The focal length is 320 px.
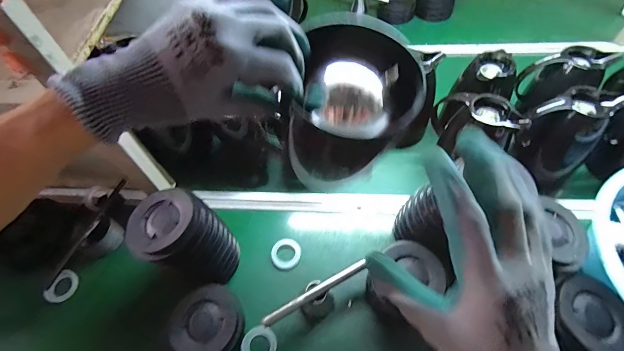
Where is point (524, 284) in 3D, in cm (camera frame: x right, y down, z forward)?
(12.8, 6.5, 19.2)

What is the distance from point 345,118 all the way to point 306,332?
1.387 feet

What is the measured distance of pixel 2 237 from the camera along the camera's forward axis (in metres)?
0.673

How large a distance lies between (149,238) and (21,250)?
44.7cm

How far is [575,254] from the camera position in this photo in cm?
48.3

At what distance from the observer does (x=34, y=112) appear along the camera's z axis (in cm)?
20.7

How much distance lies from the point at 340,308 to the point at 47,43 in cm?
58.3

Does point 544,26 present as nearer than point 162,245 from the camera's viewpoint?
No

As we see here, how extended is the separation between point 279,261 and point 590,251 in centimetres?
51.6

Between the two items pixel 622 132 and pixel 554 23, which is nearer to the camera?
pixel 622 132

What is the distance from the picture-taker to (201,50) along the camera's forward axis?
0.207 metres

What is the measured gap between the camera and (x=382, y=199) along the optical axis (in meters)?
0.698

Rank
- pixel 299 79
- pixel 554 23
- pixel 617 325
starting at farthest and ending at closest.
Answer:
pixel 554 23 → pixel 617 325 → pixel 299 79

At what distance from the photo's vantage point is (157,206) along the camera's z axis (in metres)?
0.513

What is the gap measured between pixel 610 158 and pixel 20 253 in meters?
1.291

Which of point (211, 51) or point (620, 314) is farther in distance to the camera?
point (620, 314)

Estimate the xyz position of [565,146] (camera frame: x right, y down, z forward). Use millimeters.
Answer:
(492, -55, 618)

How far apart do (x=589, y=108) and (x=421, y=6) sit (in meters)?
0.691

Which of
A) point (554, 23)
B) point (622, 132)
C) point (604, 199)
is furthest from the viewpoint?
point (554, 23)

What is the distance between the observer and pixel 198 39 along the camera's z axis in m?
0.206

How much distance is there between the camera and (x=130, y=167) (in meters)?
0.678

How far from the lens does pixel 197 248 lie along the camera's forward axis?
506 millimetres

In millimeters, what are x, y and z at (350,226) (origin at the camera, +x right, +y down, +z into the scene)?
(85, 113, 707)
